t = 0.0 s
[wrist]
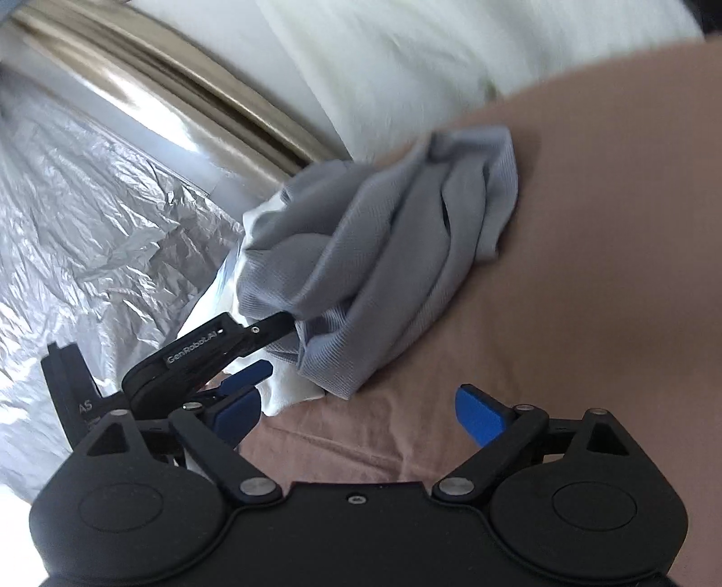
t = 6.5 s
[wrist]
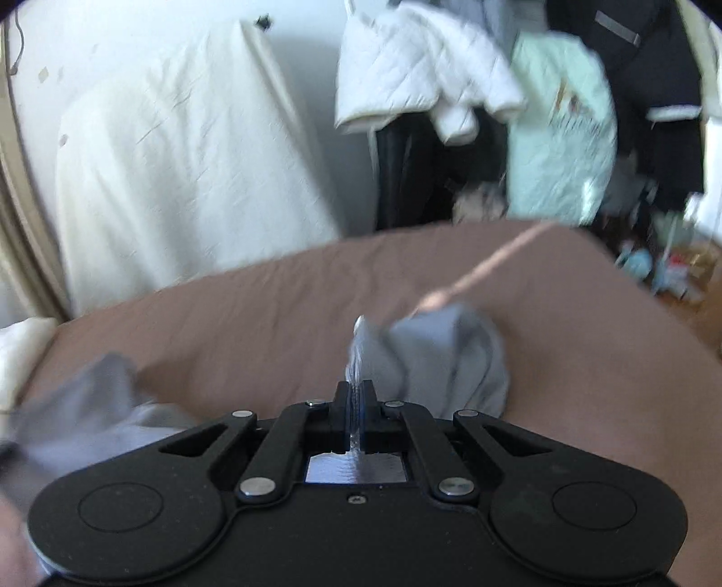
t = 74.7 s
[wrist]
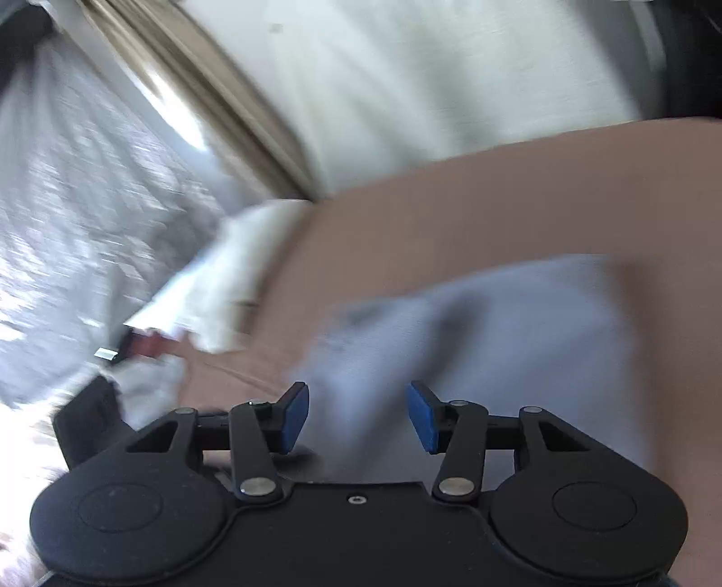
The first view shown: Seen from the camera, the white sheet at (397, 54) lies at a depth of 50.6 centimeters.
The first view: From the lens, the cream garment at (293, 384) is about 33.2 centimeters away.
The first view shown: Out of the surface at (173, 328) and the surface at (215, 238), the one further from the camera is the surface at (215, 238).
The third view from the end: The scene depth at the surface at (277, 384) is 33.5 centimeters.
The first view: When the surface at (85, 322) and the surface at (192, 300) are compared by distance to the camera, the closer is the surface at (85, 322).
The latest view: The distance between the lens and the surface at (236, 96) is 104.9 centimeters.
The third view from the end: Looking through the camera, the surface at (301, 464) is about 32.1 centimeters away.
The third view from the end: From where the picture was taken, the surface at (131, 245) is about 79.5 centimeters away.
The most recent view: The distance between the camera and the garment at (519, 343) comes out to 25.3 centimeters.
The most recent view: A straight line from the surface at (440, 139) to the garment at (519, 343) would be 64.0 centimeters long.
